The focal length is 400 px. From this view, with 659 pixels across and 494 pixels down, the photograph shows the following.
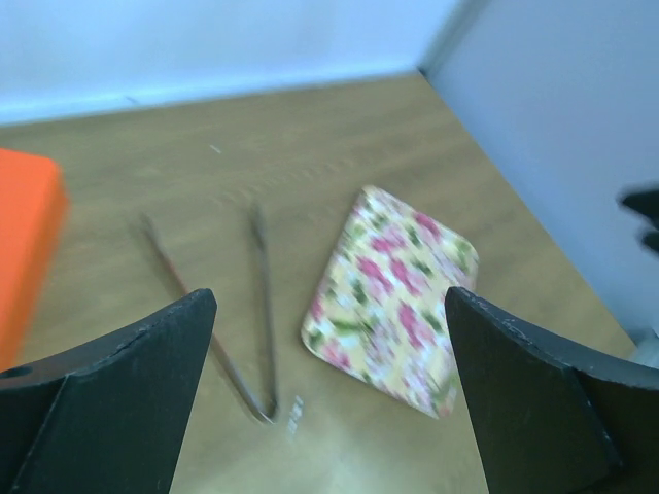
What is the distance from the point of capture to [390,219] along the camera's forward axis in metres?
0.65

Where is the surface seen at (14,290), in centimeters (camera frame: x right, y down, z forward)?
(-28.2, 3.6, 35.2)

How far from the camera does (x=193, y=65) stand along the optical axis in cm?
60.1

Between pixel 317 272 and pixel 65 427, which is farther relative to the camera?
pixel 317 272

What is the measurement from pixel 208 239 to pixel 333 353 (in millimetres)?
216

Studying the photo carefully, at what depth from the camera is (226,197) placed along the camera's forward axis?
559mm

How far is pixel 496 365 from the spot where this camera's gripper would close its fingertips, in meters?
0.06

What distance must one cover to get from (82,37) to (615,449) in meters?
0.62

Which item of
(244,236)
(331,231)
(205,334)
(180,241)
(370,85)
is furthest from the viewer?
(370,85)

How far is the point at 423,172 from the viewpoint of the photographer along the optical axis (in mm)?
746

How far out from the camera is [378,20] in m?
0.74

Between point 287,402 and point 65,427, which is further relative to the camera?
point 287,402

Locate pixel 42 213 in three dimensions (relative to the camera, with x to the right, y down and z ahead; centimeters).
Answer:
(-28.9, -3.6, 39.6)

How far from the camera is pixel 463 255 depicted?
2.204 feet

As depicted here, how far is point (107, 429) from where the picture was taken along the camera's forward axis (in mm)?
81

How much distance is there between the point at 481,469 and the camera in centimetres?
50.7

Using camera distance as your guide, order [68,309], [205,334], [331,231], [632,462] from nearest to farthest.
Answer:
[632,462]
[205,334]
[68,309]
[331,231]

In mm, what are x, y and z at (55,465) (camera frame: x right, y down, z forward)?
(-47, 37, 68)

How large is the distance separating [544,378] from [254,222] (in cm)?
50.2

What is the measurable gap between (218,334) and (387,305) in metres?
0.23

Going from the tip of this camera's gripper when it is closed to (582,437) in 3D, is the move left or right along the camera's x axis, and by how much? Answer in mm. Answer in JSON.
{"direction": "right", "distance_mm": 45}

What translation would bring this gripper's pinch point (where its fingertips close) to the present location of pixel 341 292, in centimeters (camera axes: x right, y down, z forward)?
(1.3, 4.0, 40.0)

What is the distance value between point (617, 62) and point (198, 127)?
2.303ft

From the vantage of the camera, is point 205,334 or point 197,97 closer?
point 205,334

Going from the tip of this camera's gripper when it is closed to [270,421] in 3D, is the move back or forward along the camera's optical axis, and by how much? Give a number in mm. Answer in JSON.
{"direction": "forward", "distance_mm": 292}

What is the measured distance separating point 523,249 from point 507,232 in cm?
4.4

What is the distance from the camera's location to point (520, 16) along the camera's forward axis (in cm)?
76.6
